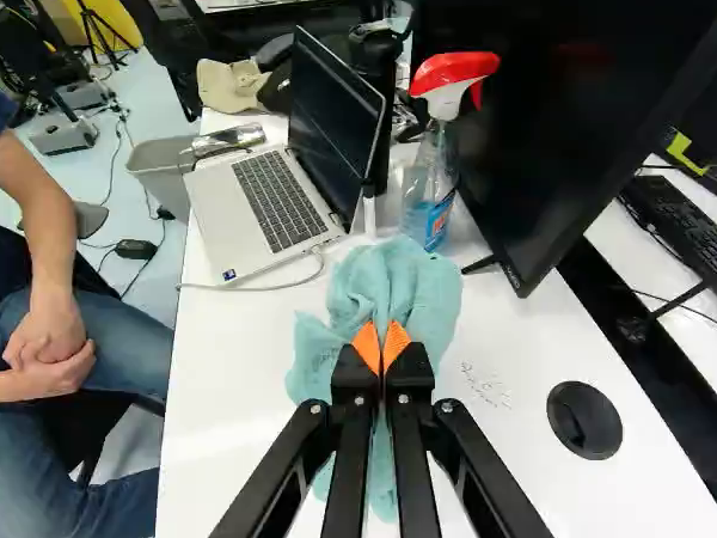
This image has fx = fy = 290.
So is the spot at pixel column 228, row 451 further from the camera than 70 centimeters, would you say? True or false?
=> False
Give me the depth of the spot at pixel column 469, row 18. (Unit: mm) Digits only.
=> 369
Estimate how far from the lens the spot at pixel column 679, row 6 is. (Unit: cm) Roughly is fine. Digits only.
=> 16
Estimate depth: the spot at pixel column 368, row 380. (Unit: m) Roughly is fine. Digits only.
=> 0.13
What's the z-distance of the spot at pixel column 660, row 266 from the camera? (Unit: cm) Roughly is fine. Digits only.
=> 43
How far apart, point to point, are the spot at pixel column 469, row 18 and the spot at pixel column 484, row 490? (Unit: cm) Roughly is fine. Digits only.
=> 50
